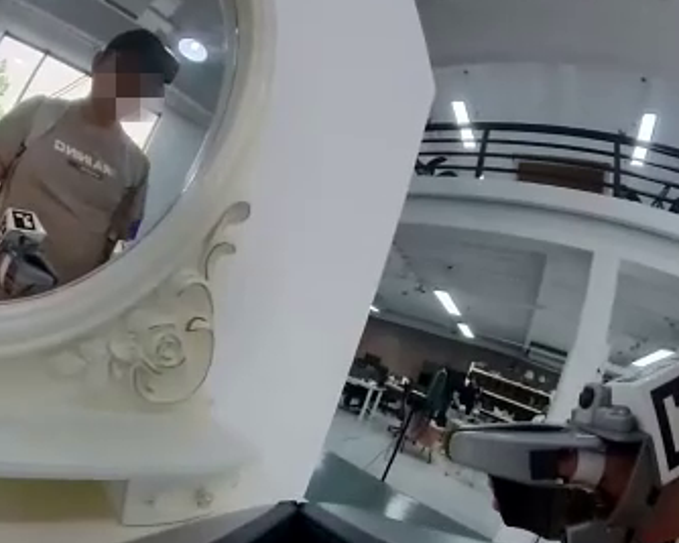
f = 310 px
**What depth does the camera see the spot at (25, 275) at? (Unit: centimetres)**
23.2 cm

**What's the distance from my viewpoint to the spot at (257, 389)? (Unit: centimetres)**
53.1 cm

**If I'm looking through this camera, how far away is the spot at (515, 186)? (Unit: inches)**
105.5 in

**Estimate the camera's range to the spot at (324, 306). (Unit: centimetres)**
69.8 cm

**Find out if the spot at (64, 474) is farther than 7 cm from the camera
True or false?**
True

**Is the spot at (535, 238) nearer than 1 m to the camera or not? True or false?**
False

